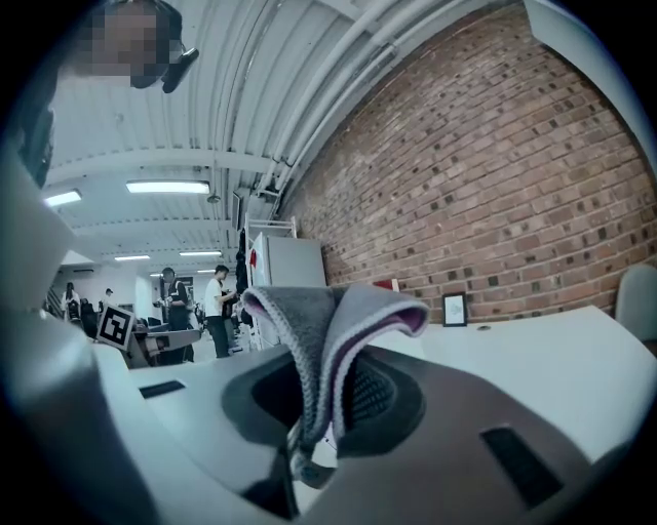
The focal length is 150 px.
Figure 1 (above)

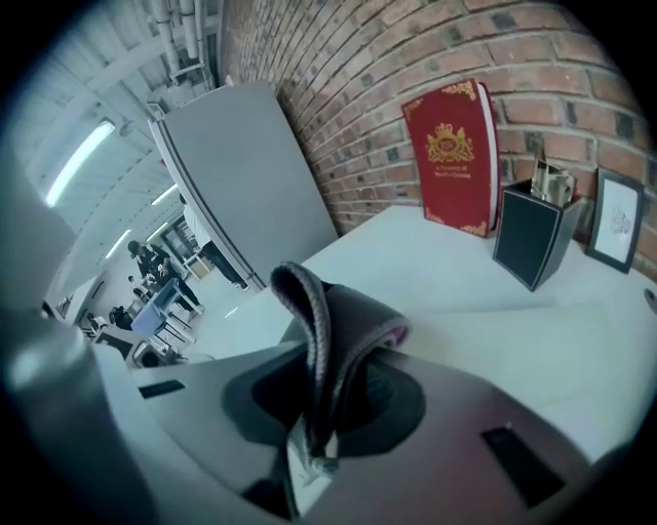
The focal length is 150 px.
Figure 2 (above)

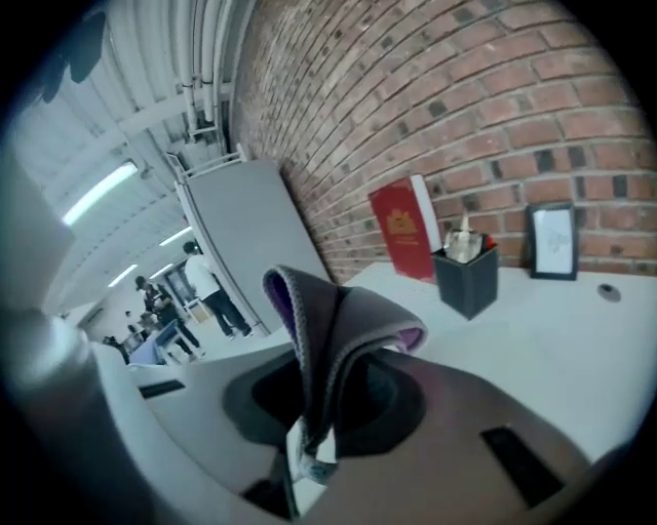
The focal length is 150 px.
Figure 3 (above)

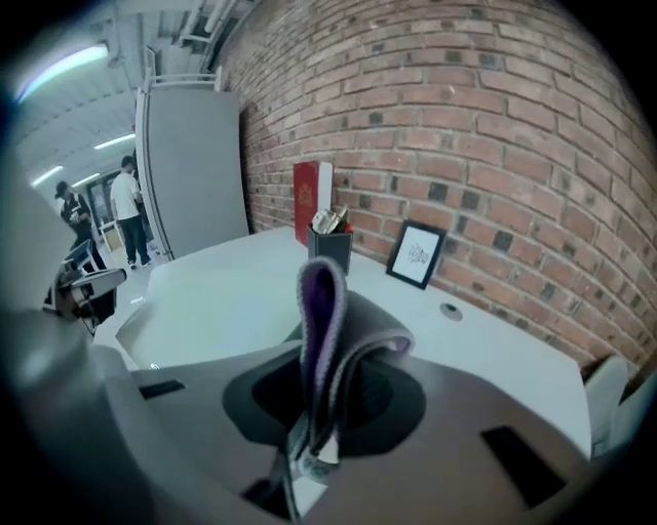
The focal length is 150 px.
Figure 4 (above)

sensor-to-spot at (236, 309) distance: 0.28 metres
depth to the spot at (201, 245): 0.75 metres
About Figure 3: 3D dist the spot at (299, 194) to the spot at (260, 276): 0.54 metres
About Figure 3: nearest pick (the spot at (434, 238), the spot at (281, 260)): the spot at (434, 238)
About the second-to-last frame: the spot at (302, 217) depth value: 1.03 metres
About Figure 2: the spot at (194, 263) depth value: 3.55 metres
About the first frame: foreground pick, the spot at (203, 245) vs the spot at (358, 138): the spot at (358, 138)
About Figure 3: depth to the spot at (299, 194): 0.90 metres
